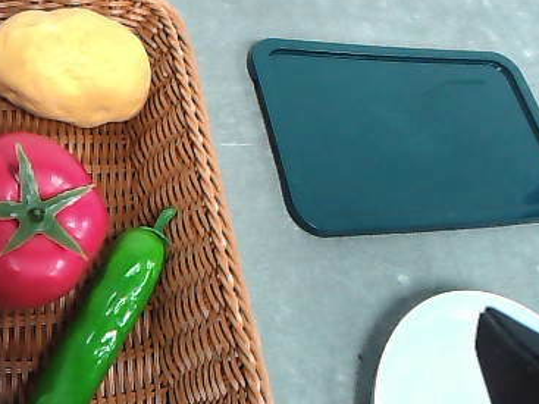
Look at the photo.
From the camera's view, which way, left or right, would the gripper need to slide to meet the tomato seen at column 18, row 213?
left
If the image were rotated 180 degrees, which side would the tomato seen at column 18, row 213 be on, left or right?
right
Would at least one of these be false in the camera view: 'the green pepper seen at column 85, row 353 is right of the gripper', 'the gripper is left of the green pepper seen at column 85, row 353'?
yes
If you cropped rows off the bottom of the photo one at a time, which of the green pepper seen at column 85, row 353 or the tomato seen at column 18, row 213 would disappear first?
the green pepper
